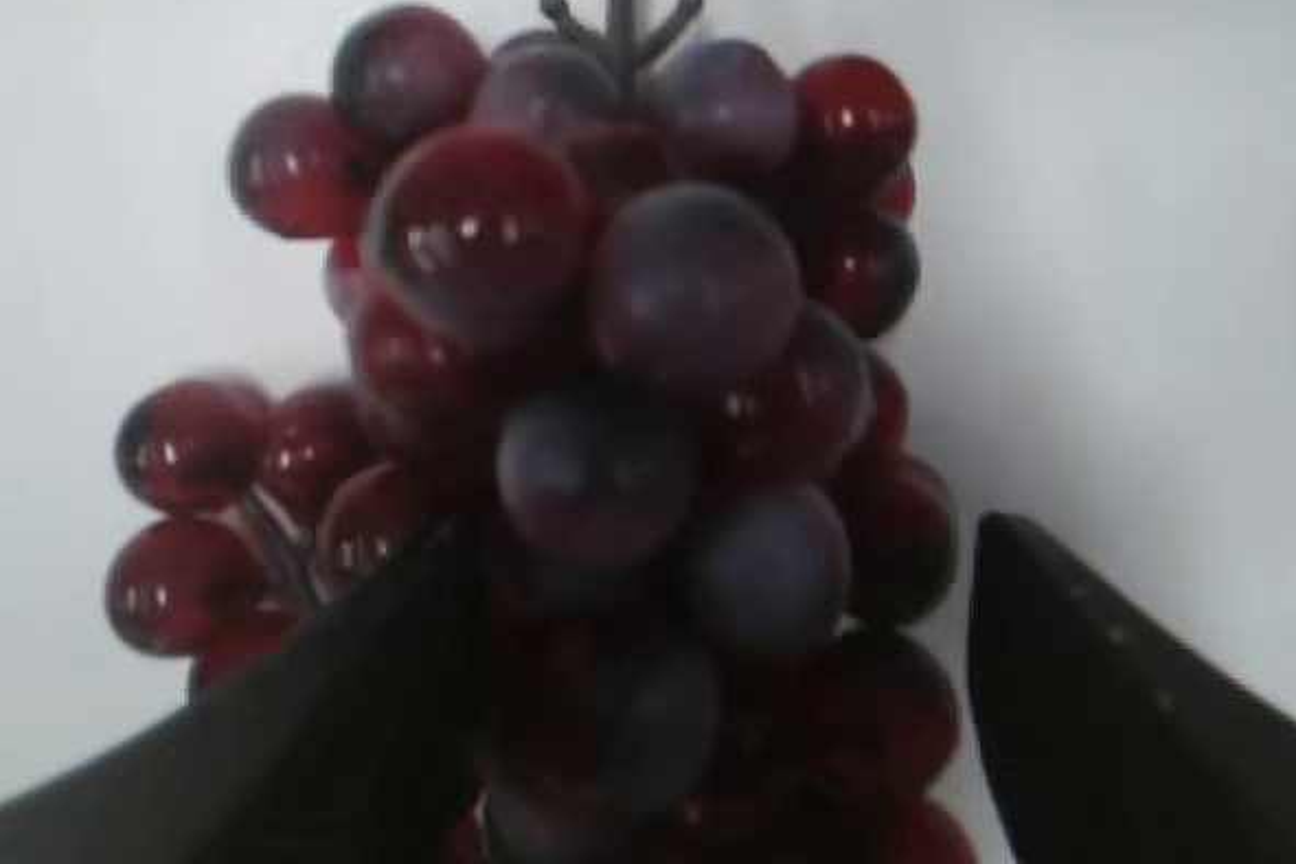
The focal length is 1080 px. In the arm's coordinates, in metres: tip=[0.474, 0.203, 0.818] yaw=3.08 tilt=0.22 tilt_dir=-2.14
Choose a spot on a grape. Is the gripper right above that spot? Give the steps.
Grape: at (639, 382)
Going straight down, the gripper lands at: (726, 620)
Error right in the image ~ -0.011 m
Error up in the image ~ 0.032 m
Image right, in the arm's axes = (cos(yaw), sin(yaw)) = (cos(3.08), sin(3.08)) = (-0.998, 0.062)
Image up, in the arm's axes = (-sin(yaw), cos(yaw)) = (-0.062, -0.998)
Move = error right * image right + error up * image up = -0.011 * (-0.998, 0.062) + 0.032 * (-0.062, -0.998) = (0.009, -0.033) m
New position = tip + move = (0.474, 0.203) + (0.009, -0.033) = (0.483, 0.170) m
Distance to move = sqrt(0.009**2 + (-0.033)**2) = 0.034 m
Lined up (within 0.02 m)? 0.034 >= 0.02, so no
